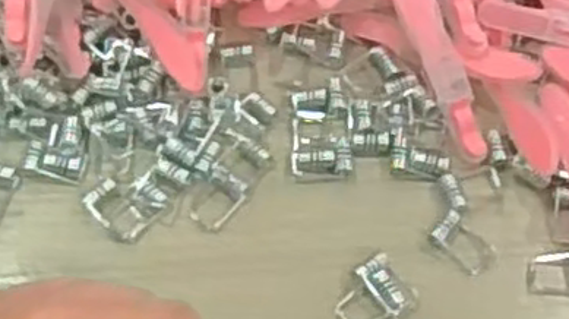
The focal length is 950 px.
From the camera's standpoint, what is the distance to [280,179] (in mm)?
354

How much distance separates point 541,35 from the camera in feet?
1.192

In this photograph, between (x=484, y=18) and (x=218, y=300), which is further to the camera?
(x=484, y=18)

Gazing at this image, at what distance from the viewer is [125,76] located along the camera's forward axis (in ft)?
1.184

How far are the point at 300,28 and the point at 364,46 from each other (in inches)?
1.05

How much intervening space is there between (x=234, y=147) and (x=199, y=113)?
18 millimetres

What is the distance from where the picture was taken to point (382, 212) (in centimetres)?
35.2

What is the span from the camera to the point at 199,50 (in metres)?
0.356

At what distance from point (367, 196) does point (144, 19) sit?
10.7 centimetres

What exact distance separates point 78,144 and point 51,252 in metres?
0.041

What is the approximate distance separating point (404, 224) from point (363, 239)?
1.6 centimetres

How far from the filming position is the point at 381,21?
0.384m

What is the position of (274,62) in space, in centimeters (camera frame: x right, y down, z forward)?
(-0.4, -3.9, 37.9)

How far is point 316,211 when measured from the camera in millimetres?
350

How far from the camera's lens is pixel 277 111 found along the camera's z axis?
36.5 cm

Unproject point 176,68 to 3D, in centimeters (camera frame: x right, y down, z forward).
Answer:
(-4.0, -3.4, 35.4)

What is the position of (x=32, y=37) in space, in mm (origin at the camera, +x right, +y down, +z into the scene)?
(-92, -45, 347)

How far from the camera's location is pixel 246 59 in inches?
14.82

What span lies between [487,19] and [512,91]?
0.030 meters
